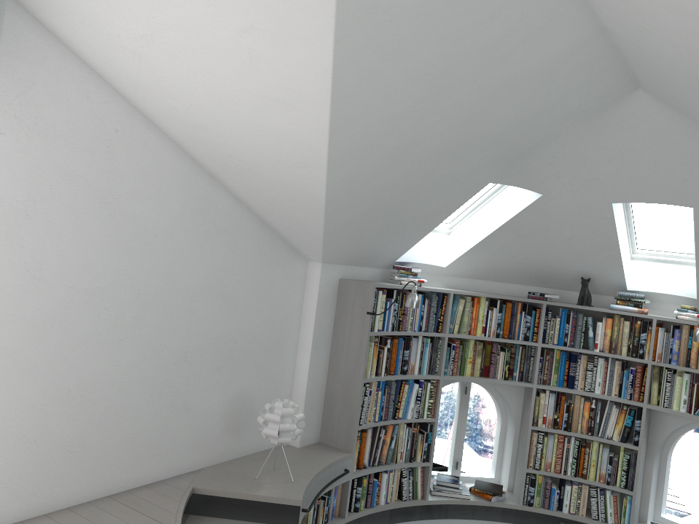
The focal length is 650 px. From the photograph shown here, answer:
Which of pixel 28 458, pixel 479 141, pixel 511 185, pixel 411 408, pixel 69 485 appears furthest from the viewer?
pixel 411 408

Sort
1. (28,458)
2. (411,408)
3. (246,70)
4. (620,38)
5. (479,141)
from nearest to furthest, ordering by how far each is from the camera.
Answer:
1. (246,70)
2. (620,38)
3. (28,458)
4. (479,141)
5. (411,408)

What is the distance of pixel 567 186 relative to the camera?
4.98 metres

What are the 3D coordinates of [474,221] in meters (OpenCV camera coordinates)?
(1.10, -0.36, 5.72)

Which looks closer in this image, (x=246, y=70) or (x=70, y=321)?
(x=246, y=70)

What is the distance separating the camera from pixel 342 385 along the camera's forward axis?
5.29 metres

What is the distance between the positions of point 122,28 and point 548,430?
490 cm

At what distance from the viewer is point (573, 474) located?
5.92m

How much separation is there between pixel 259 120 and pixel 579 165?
8.56 feet

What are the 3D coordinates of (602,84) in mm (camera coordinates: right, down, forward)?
(1521, -1065, 3849)

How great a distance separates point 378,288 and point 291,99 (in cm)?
268

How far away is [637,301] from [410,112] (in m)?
3.51

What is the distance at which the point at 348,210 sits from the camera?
429 centimetres

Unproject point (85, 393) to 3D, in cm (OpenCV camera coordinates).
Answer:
(-147, 73, 363)

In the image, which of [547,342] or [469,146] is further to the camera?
[547,342]

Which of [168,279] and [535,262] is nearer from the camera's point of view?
[168,279]

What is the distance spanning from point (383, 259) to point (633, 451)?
9.20ft

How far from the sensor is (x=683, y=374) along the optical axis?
18.3ft

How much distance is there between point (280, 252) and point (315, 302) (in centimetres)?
54

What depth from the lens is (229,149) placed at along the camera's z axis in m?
3.77

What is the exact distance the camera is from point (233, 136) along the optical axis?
3.60 m

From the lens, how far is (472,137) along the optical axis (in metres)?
3.88

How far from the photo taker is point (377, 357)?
17.8ft
